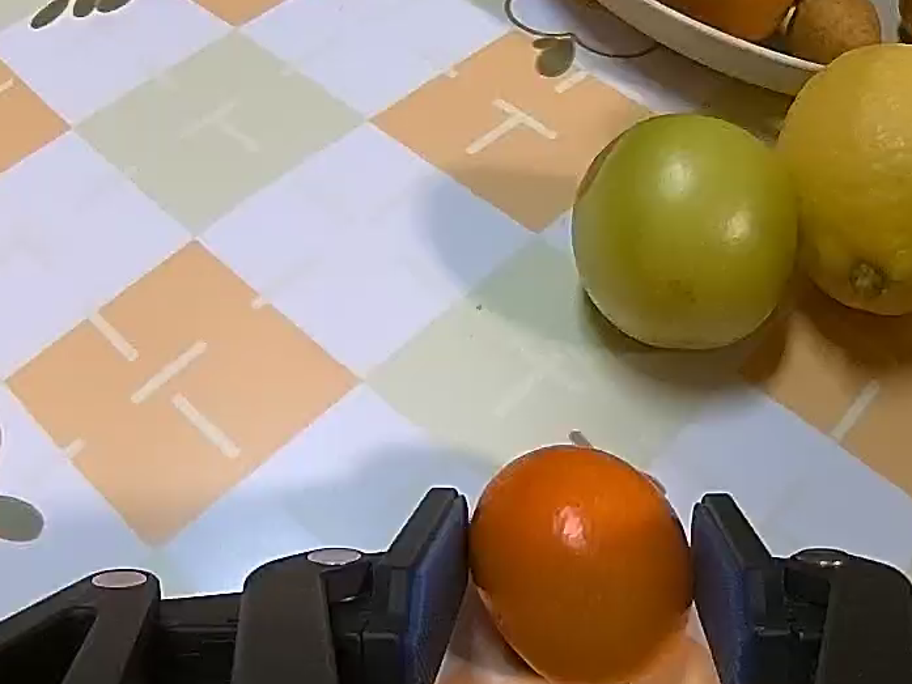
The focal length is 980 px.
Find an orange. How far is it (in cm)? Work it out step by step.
Location: (578, 552)
Opposite edges: (494, 477), (663, 646)
Apparent size = √((663 - 494)² + (646 - 477)²) = 239 px
Actual size ≈ 3.7 cm
Distance = focal length × actual size / apparent size = 980 × 3.7 / 239 = 15.2 cm
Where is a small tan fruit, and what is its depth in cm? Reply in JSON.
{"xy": [832, 21], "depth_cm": 25.6}
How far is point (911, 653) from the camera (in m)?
0.08
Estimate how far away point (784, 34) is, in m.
0.27
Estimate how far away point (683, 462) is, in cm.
19.9
